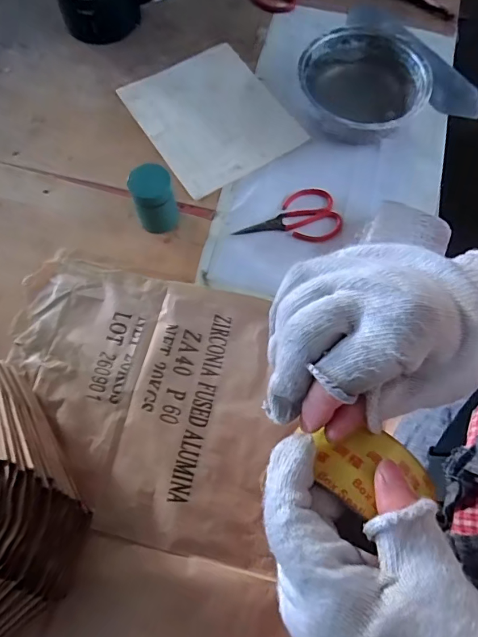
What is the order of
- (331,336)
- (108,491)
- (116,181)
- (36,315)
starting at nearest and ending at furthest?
(331,336) → (108,491) → (36,315) → (116,181)

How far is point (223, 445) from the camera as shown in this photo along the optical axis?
57.8cm

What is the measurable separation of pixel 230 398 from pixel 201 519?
0.16 meters

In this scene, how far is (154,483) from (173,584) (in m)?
0.12

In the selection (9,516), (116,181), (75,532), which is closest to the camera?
(9,516)

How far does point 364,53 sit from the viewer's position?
2.645 ft

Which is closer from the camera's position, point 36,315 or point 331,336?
point 331,336

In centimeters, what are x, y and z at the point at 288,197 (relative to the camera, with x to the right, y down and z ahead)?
(8.4, -20.6, 72.9)

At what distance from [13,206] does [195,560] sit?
60.9 cm

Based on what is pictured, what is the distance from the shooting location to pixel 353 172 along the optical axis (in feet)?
2.46

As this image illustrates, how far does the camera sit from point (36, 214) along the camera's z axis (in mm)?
708

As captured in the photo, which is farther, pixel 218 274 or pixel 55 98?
pixel 55 98

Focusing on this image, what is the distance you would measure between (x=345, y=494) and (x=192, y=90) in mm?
816

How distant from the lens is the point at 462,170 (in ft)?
5.49

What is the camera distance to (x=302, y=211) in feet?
2.34

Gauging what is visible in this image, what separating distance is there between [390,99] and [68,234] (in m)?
0.63

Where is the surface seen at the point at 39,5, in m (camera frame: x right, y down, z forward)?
(-0.406, -0.637, 0.873)

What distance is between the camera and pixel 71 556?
464 mm

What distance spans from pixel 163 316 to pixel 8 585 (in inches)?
14.29

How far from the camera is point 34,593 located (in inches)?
16.88

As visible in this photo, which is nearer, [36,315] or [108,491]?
[108,491]

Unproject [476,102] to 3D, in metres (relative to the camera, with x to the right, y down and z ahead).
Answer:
(0.449, -0.408, 0.810)

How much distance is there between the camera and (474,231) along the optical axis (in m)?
1.73
